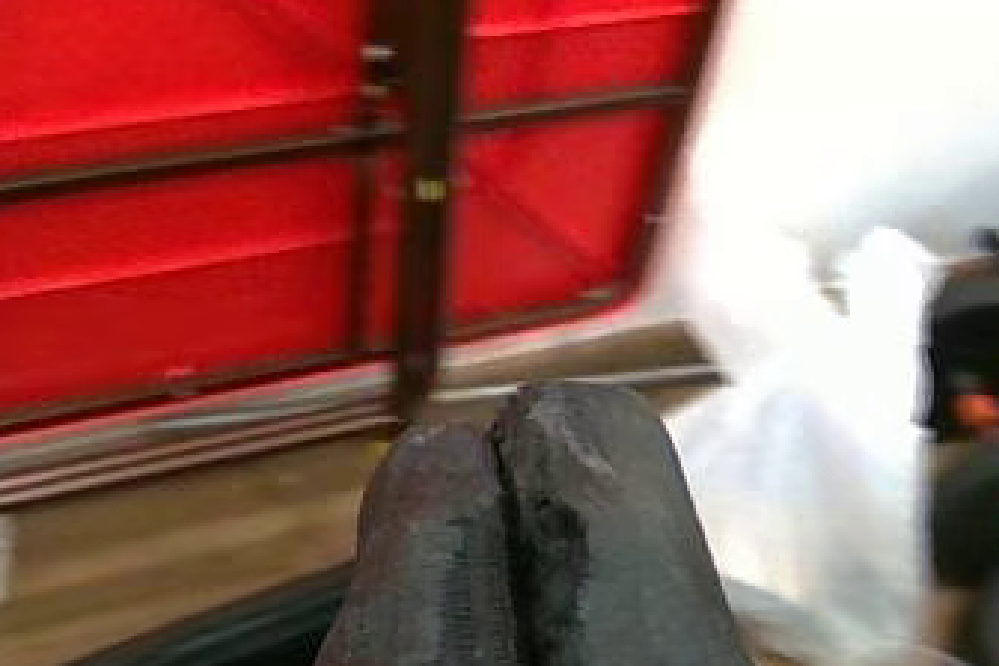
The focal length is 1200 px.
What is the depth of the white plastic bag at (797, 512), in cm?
101.3
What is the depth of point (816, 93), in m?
1.082
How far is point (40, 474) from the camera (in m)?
0.870
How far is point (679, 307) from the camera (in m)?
1.081
